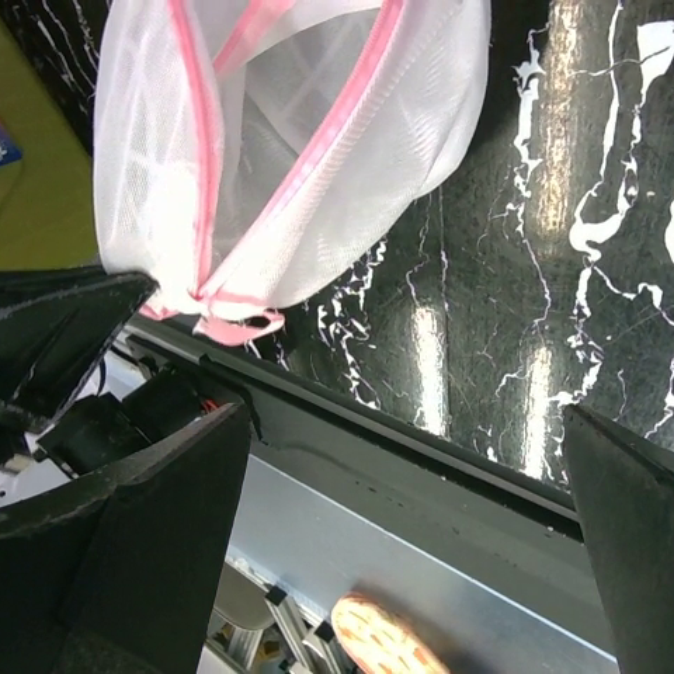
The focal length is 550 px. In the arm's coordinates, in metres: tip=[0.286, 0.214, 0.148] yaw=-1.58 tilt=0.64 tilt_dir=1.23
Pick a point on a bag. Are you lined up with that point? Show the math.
Bag: pixel (270, 132)
Going straight down, the gripper lands at: (587, 223)
Offset right in the picture: about -0.130 m
Offset up in the picture: about 0.031 m
Picture right, in the arm's axes = (cos(yaw), sin(yaw)) = (cos(-1.58), sin(-1.58)) = (-0.009, -1.000)
Picture up, in the arm's axes = (-sin(yaw), cos(yaw)) = (1.000, -0.009)
Move = offset right * picture right + offset up * picture up = -0.130 * (-0.009, -1.000) + 0.031 * (1.000, -0.009) = (0.032, 0.130) m
Target = tip + move = (0.286, 0.214) + (0.032, 0.130) = (0.318, 0.344) m
Distance to move = sqrt(0.032^2 + 0.130^2) = 0.134 m
Lined up (within 0.02 m)? 0.134 >= 0.02, so no
